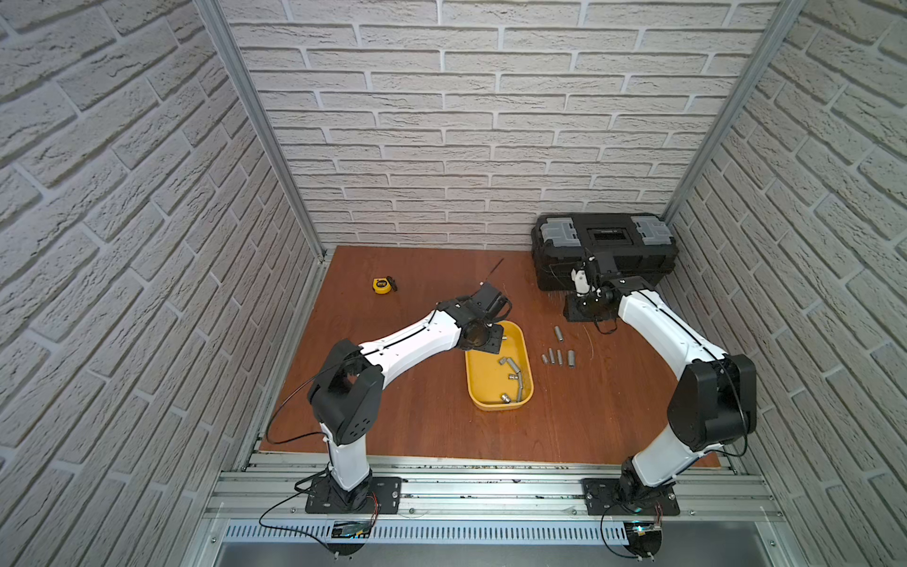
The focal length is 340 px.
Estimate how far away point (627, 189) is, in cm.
107.3
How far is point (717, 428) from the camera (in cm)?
47.1
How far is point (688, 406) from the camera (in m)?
0.477
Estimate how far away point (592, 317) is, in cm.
78.2
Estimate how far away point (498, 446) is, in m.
0.829
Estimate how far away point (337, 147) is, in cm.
96.4
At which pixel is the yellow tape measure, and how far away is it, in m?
(382, 286), 1.103 m
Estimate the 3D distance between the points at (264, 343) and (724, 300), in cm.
123.6
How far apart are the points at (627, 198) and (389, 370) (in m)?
0.962
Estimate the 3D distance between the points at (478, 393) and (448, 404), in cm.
8.4
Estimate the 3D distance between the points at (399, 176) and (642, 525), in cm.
107.3
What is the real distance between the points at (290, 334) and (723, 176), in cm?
131.6
